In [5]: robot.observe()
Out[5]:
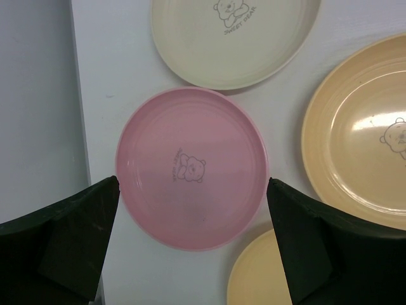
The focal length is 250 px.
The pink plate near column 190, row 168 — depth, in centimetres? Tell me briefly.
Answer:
31.9 cm or so.
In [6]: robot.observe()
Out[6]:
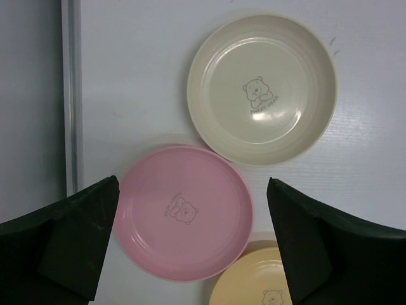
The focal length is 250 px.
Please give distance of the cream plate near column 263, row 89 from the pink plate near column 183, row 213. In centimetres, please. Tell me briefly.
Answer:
My estimate is 21.2 cm.
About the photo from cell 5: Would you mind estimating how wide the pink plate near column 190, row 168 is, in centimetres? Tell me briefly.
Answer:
That'd be about 19.6 cm.
